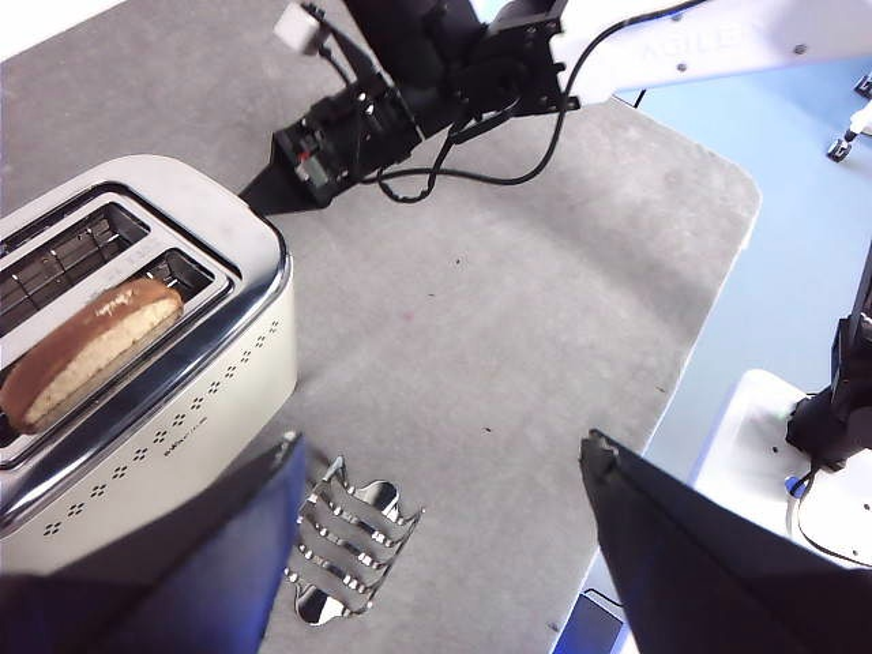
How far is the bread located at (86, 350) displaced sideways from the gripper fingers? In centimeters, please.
From here, 17.6 cm to the left.
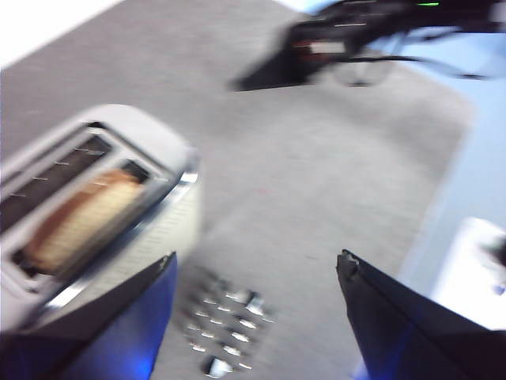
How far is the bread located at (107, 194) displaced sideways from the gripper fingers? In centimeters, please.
From here, 13.4 cm to the left.
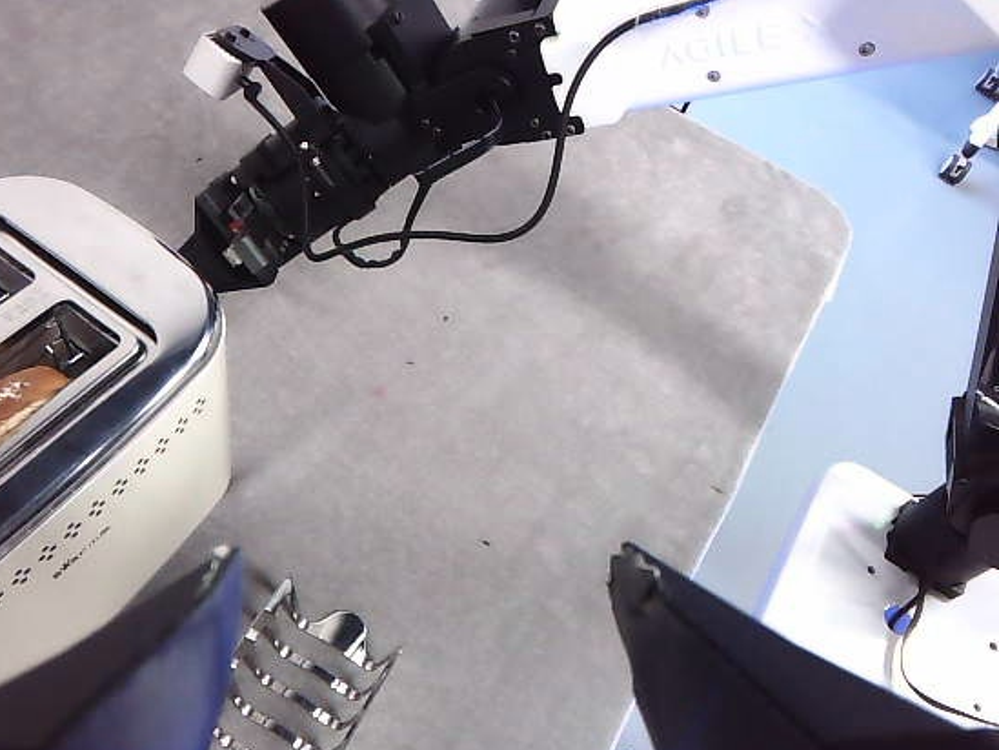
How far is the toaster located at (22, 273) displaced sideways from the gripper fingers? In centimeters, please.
From here, 19.1 cm to the left.
